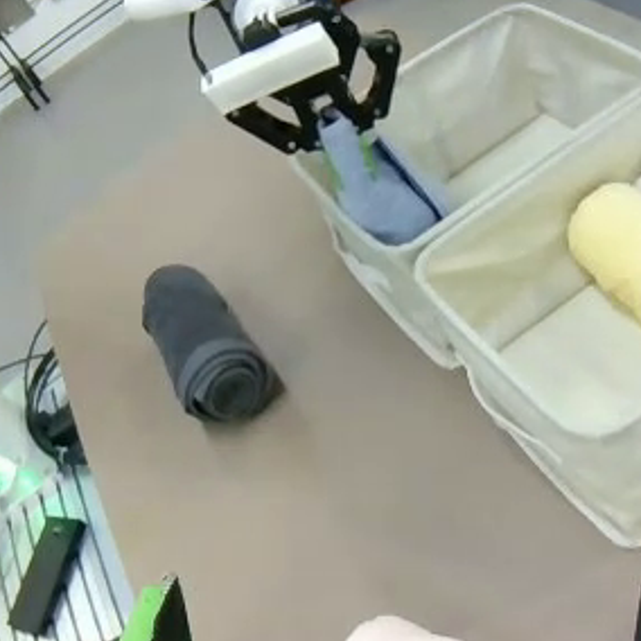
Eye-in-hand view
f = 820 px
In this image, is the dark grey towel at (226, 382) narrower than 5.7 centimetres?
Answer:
no
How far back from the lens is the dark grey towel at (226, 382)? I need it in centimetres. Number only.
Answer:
69.5
